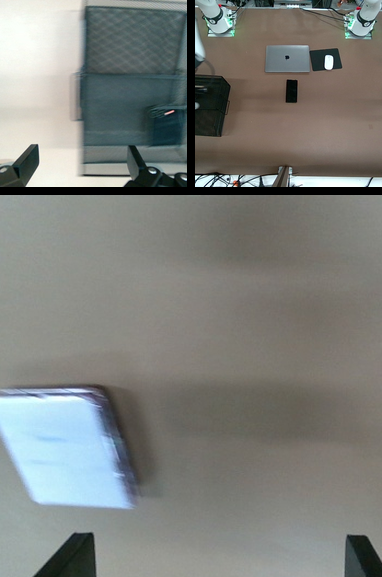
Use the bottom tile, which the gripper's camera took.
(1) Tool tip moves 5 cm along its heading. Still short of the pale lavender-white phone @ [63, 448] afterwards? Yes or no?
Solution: yes
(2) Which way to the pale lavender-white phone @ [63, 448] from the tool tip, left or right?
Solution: left
